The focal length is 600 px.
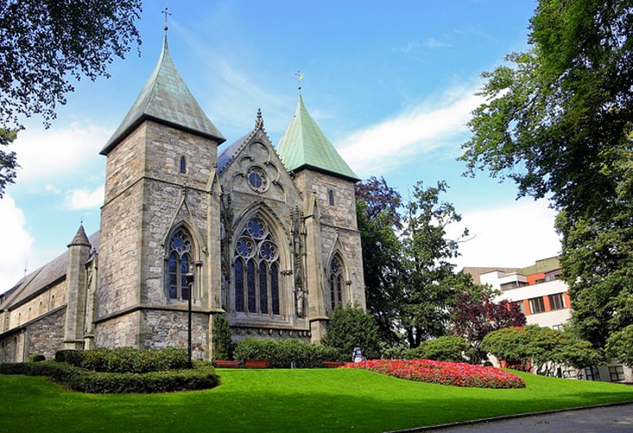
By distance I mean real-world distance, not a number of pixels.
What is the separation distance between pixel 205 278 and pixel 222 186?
16.8ft

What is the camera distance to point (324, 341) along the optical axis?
98.8 feet

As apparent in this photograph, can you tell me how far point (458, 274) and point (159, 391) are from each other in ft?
87.2

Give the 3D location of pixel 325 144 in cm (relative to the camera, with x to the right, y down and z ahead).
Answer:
(56, -444, 3716)

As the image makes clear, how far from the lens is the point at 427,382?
931 inches

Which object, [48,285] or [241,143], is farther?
[48,285]

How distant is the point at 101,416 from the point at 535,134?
13.4m

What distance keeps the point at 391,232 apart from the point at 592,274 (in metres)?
12.6

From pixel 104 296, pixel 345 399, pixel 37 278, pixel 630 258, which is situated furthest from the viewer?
pixel 37 278

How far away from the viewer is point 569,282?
3722 cm

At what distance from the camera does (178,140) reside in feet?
93.7

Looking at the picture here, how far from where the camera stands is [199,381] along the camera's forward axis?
18172 millimetres

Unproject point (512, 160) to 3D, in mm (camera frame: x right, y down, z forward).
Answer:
(5828, -1672, 17875)

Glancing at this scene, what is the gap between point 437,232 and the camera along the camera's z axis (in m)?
40.9

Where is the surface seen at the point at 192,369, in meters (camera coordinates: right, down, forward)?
(-4.07, 5.02, 19.83)

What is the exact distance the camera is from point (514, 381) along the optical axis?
81.3 ft

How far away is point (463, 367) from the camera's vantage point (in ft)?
85.0

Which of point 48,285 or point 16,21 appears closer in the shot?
point 16,21

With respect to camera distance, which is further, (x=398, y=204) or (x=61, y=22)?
(x=398, y=204)

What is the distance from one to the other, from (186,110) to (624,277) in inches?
1001

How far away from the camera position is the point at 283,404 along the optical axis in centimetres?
1614

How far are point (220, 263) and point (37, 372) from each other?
33.5ft

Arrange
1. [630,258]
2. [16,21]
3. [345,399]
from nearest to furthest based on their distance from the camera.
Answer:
[16,21]
[345,399]
[630,258]
